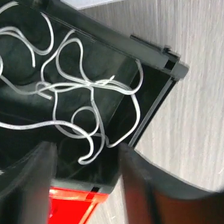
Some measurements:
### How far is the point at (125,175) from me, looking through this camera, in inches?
Its depth is about 4.5 inches.

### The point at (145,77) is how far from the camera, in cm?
Somewhere near 23.0 centimetres.

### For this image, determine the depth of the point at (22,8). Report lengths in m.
About 0.180 metres from the camera.

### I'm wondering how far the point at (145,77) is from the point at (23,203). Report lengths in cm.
Around 18.1 centimetres, point to point.

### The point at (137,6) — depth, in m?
Looks like 0.215 metres.

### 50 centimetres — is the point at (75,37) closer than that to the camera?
Yes.

